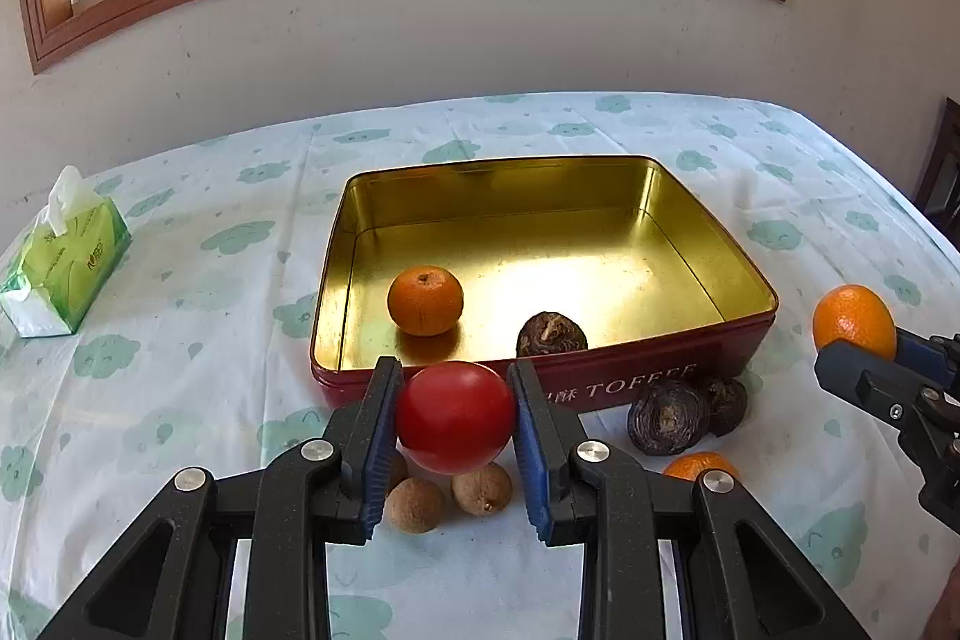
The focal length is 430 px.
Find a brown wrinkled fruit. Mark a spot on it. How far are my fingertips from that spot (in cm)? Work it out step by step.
Where the fingertips would meet: at (453, 370), depth ≈ 13.1 cm
Brown wrinkled fruit: at (551, 334), depth ≈ 20.6 cm
Ahead = object depth − fingertip depth = 20.6 − 13.1 = 7.5 cm
Right of the fingertips ≈ 4.9 cm
Down from the fingertips ≈ 0.2 cm
Straight-line distance = √(ahead² + right² + down²) = √(7.5² + 4.9² + 0.2²) = 9.0 cm
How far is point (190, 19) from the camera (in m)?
0.52
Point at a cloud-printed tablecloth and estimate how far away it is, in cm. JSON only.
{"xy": [173, 344], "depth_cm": 24.0}
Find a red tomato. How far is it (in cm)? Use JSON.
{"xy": [454, 417], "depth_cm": 9.7}
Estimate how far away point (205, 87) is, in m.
0.59
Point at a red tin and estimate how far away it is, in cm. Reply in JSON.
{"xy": [707, 358], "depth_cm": 18.3}
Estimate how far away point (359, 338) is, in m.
0.24
